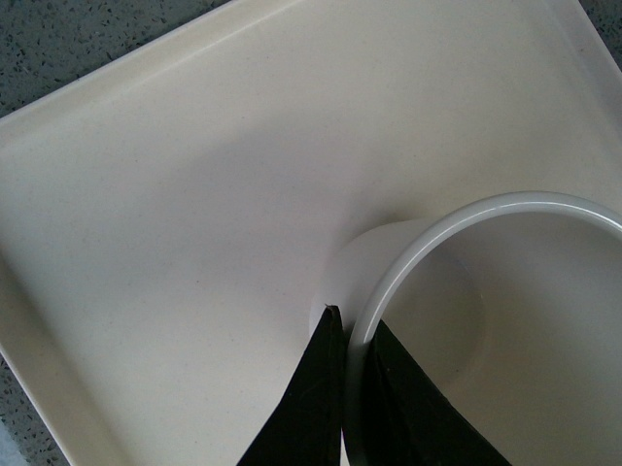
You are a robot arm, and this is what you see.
How far from the camera would you say the surface at (354, 120) is, in metres? Return JSON.
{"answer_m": 0.182}
Which is farther out, the surface at (390, 394) or the surface at (605, 55)? Return JSON.
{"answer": "surface at (605, 55)"}
quick q: the surface at (586, 270) under 0.2 m from the cam? Return JSON.
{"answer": true}
How much distance separates the camera from the surface at (239, 35), in metres? Return JSON.
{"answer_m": 0.180}
Let me know the depth of the surface at (475, 78). (Unit: metres) Return JSON.
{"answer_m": 0.191}
please estimate depth for the surface at (39, 147)
(Unit: metres) Return JSON.
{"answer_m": 0.164}
